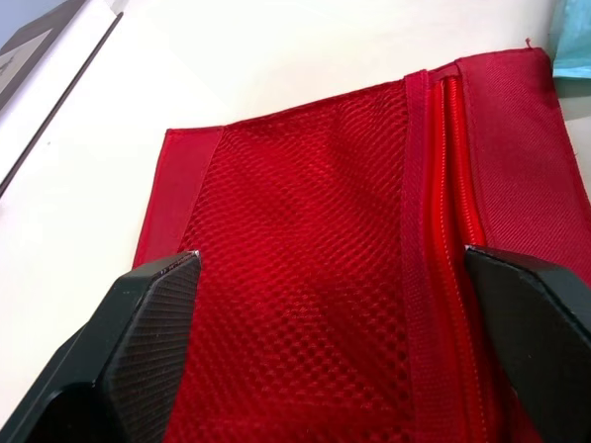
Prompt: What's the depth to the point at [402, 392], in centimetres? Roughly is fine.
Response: The camera is 9 centimeters from the point at [402, 392].

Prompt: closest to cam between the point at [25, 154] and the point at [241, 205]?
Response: The point at [241, 205] is the nearer one.

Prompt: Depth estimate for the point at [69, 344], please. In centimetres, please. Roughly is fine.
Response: Around 6 centimeters.

